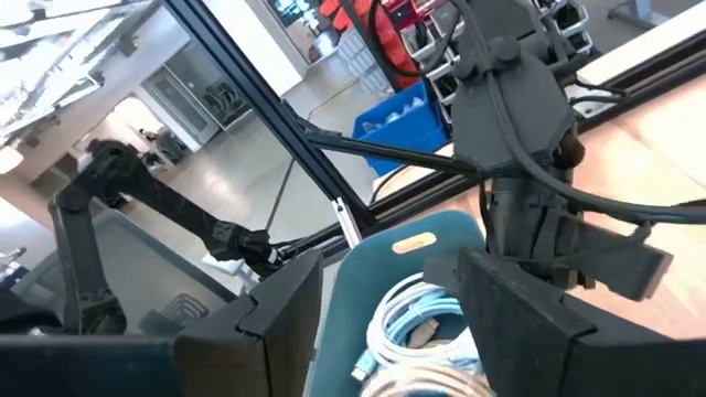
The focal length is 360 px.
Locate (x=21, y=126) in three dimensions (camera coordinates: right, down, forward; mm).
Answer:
(-4200, -934, 4455)

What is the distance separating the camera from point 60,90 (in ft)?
14.69

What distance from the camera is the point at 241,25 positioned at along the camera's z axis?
15.325 feet

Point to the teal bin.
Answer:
(429, 254)

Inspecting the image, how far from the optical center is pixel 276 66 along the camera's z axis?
4925mm

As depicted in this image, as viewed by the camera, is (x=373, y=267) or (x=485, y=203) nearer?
(x=485, y=203)

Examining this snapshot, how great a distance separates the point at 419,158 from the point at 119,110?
5381 millimetres

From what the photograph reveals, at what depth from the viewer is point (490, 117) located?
0.20m

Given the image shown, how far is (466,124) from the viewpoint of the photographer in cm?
21.4

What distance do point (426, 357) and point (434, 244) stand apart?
137mm

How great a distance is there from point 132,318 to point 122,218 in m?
0.34

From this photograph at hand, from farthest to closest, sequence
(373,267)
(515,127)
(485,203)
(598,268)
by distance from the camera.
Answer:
(373,267) > (485,203) > (598,268) > (515,127)

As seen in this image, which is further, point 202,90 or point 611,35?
point 202,90

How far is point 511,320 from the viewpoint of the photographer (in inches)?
2.99

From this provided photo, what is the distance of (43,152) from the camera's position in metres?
4.65

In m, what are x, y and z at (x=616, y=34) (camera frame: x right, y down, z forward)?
(1.487, -0.946, 2.017)

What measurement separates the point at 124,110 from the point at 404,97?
4.17 metres

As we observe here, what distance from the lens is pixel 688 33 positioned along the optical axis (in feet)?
1.84

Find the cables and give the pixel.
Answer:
[414, 314]
